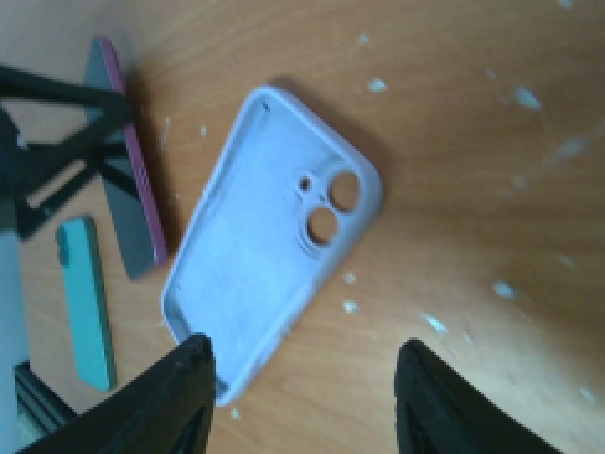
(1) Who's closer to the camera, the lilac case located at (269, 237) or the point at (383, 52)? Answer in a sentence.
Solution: In the comparison between the lilac case located at (269, 237) and the point at (383, 52), the closer to the camera is the point at (383, 52).
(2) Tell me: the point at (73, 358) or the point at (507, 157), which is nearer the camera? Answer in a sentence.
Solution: When the point at (73, 358) and the point at (507, 157) are compared by distance to the camera, the closer is the point at (507, 157).
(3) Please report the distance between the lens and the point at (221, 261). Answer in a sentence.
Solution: The point at (221, 261) lies at roughly 0.194 m from the camera.
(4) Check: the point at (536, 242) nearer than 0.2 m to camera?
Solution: yes
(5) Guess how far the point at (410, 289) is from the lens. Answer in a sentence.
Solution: Seen from the camera, the point at (410, 289) lies at a depth of 0.131 m.
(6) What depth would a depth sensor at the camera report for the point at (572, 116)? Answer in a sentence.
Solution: From the viewpoint of this photo, the point at (572, 116) is 0.096 m away.
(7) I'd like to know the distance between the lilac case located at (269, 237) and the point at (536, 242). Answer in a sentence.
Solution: The straight-line distance between the lilac case located at (269, 237) and the point at (536, 242) is 0.105 m.
